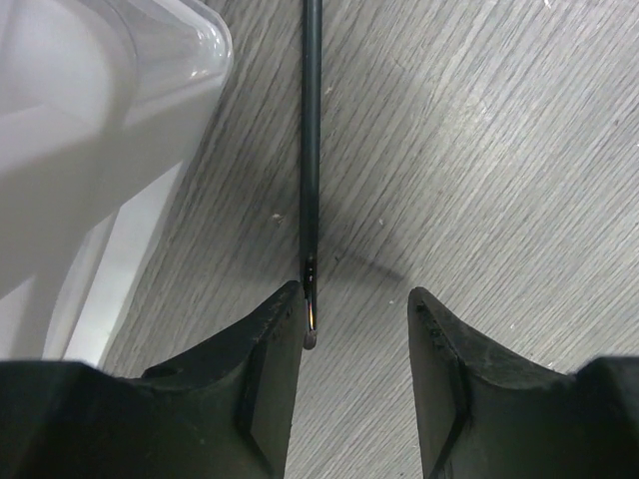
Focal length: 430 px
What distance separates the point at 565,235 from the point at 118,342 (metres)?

0.172

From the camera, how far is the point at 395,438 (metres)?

0.190

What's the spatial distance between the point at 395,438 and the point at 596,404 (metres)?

0.174

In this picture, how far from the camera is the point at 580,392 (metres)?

0.036

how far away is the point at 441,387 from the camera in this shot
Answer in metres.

0.080

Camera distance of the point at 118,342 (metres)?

0.175

